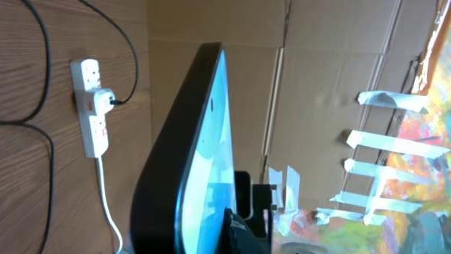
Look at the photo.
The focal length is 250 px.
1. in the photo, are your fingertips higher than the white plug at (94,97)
No.
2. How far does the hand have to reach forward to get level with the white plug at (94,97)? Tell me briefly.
Roughly 377 millimetres ahead of the tips.
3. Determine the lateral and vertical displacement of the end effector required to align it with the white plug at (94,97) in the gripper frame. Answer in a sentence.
Shift 220 millimetres to the left and 66 millimetres down.
